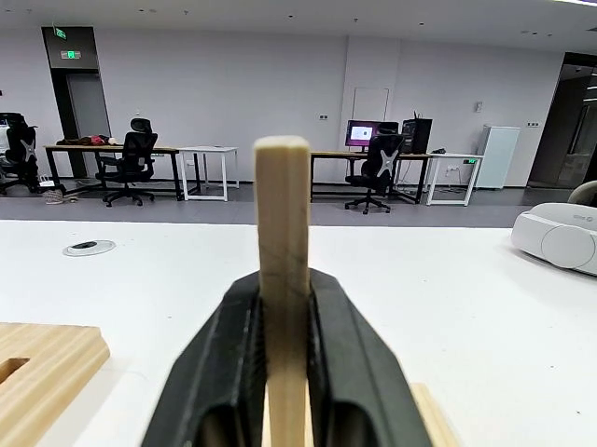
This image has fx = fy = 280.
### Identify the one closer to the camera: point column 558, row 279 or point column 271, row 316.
point column 271, row 316

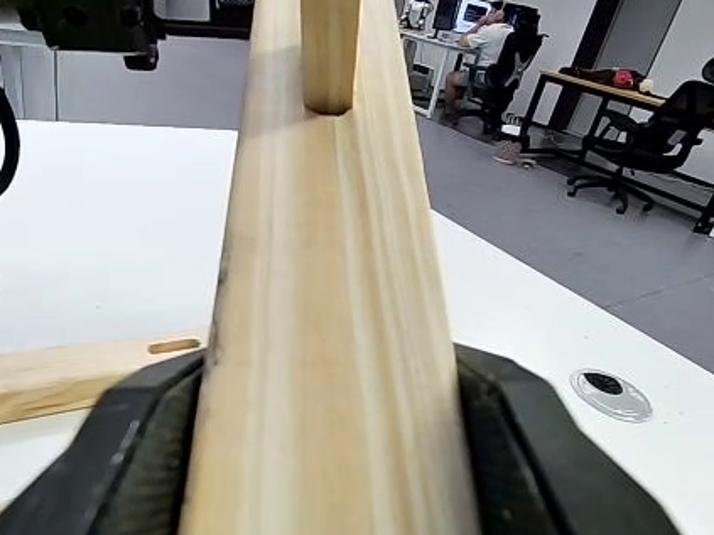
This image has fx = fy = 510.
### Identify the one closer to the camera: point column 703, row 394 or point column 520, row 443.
point column 520, row 443

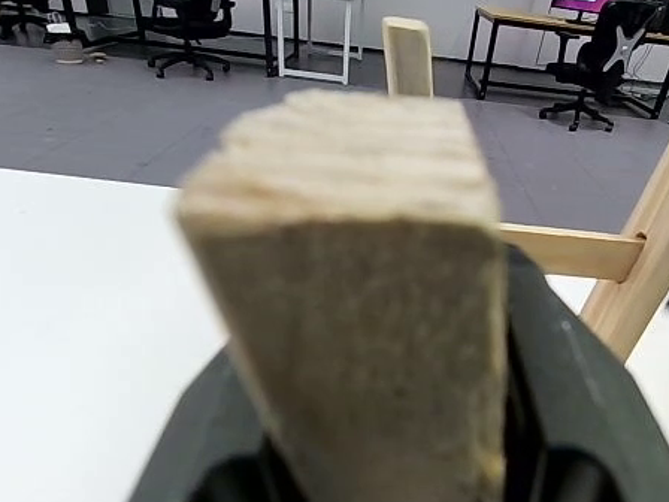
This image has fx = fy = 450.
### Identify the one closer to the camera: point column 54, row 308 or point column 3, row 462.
point column 3, row 462

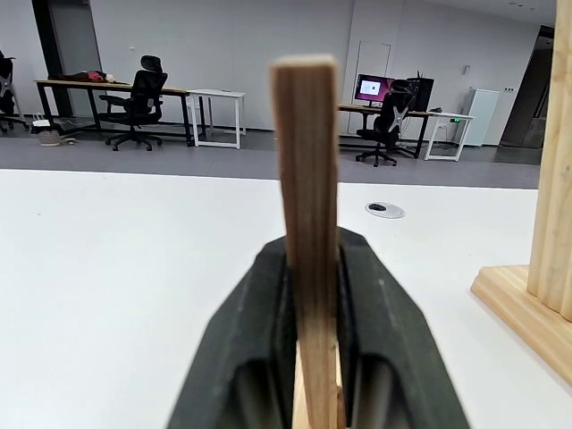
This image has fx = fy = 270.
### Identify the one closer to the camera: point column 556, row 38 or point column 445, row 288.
point column 556, row 38

